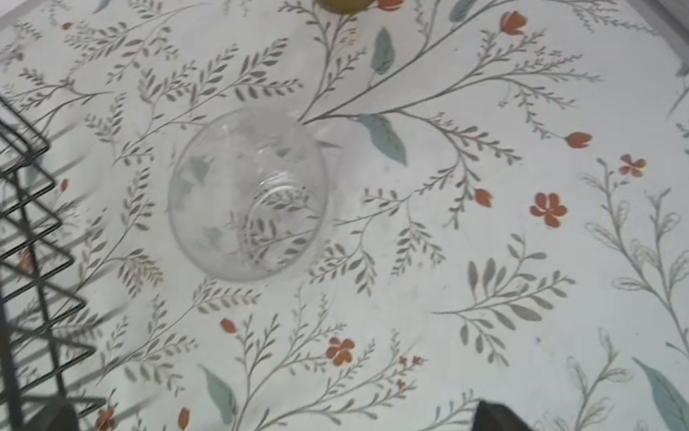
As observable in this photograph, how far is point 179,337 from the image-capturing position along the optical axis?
0.882 feet

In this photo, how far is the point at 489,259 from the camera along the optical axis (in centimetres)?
26.1

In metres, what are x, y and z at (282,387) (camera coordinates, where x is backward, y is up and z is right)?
(-0.258, -0.084, -0.035)

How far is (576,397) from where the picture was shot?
0.244 m

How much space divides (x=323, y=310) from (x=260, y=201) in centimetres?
7.0

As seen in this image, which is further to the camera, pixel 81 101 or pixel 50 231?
pixel 81 101

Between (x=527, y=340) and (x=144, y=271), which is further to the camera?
(x=144, y=271)

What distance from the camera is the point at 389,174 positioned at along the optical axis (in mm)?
276

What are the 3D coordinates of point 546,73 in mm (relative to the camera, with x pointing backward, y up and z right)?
(-279, 76, 111)

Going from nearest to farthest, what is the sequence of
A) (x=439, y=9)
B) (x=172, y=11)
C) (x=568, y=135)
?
(x=568, y=135) < (x=439, y=9) < (x=172, y=11)

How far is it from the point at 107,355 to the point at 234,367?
0.080 metres

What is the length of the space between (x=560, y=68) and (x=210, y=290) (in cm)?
23.1

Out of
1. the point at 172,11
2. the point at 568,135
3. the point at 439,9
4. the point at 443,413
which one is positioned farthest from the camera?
the point at 172,11

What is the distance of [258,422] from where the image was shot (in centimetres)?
25.5

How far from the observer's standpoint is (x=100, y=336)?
0.274 metres

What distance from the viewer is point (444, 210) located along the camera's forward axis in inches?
10.58

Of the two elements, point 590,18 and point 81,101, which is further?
point 81,101

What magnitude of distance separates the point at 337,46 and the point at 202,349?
0.628 ft

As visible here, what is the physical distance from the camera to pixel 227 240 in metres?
0.276

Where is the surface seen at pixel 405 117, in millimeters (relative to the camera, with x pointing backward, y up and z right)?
(-283, 55, 34)

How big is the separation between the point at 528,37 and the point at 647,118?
2.85 inches

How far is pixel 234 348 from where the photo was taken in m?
0.265

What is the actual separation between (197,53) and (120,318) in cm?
17.0
